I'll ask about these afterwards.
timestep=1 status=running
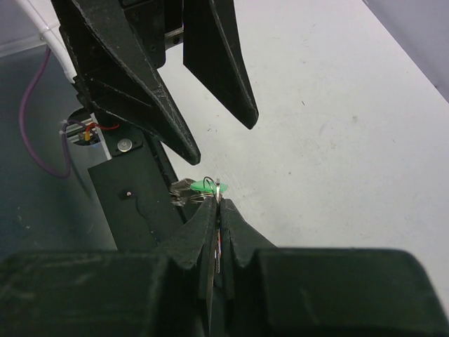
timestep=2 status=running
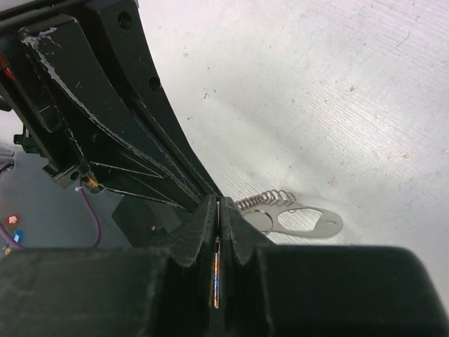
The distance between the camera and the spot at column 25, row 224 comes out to 24.5 in.
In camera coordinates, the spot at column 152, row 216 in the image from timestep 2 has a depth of 17.4 in.
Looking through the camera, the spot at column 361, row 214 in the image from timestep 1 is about 22.8 in away.
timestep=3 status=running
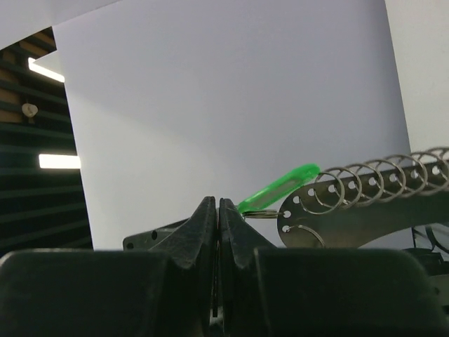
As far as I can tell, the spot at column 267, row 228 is 28.8 in from the camera.
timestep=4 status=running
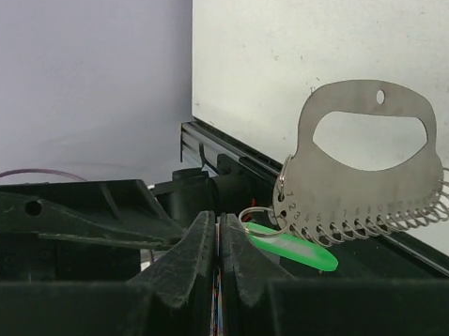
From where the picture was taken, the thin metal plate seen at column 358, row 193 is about 7.9 in away.
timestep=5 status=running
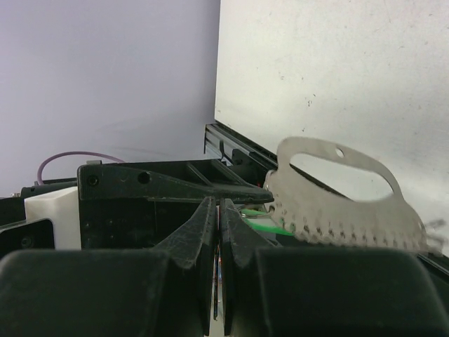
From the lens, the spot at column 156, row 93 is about 28.4 in away.
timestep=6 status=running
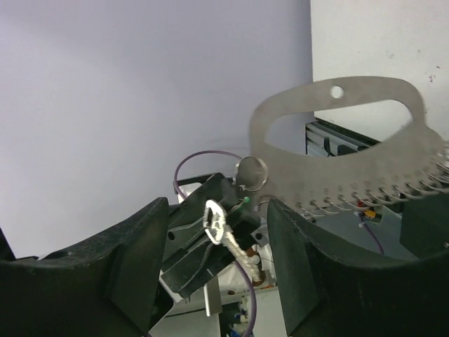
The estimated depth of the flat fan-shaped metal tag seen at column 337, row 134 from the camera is 24.2 in.
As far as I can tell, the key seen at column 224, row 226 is 6.8 in from the camera.
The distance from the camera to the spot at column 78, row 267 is 2.1 in.
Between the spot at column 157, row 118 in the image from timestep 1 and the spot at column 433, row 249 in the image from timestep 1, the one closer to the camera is the spot at column 157, row 118 in the image from timestep 1.
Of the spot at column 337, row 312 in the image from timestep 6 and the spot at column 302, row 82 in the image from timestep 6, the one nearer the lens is the spot at column 337, row 312 in the image from timestep 6.
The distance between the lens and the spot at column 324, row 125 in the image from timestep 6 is 27.2 in.
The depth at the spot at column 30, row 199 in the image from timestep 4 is 7.4 in.
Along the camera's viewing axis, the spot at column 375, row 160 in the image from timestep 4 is 14.5 in out.
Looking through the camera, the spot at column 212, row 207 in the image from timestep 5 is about 5.0 in away.
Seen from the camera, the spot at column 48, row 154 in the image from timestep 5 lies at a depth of 26.1 in.
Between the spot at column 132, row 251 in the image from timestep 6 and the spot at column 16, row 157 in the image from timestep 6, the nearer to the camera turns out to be the spot at column 132, row 251 in the image from timestep 6.
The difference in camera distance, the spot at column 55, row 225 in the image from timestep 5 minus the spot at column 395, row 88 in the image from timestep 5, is -4.8 in.
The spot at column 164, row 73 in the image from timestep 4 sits 30.1 in from the camera.
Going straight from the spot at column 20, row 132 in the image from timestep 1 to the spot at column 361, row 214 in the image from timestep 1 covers 29.4 in.
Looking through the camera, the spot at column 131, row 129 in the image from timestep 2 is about 5.3 in away.
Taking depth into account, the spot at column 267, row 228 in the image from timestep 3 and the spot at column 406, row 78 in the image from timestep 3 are 18.6 in apart.
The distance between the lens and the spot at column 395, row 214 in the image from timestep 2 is 11.2 in.
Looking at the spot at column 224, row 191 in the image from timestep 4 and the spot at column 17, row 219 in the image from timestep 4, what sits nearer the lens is the spot at column 17, row 219 in the image from timestep 4.
